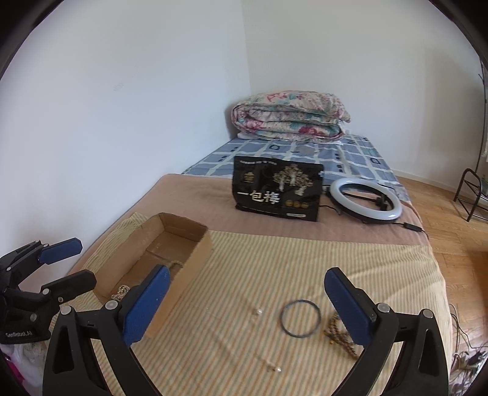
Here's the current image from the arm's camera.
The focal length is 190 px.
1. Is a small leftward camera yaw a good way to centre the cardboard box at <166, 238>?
yes
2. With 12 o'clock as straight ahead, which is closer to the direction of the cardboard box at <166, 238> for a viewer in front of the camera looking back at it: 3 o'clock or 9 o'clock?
3 o'clock
